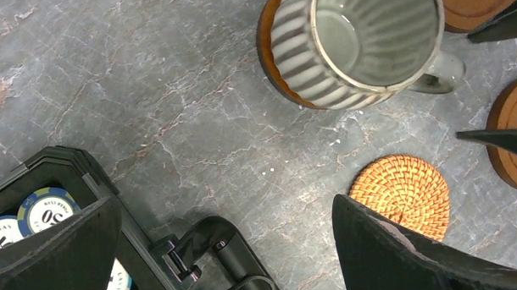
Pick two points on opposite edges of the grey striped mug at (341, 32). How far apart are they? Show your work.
Physical size: about 10.5 cm
Edge pixels: (271, 44), (443, 15)
Size in the image = sqrt((443 - 271)^2 + (44 - 15)^2) = 174 px
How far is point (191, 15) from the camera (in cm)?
28.0
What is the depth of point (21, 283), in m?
0.077
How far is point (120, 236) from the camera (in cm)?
22.8
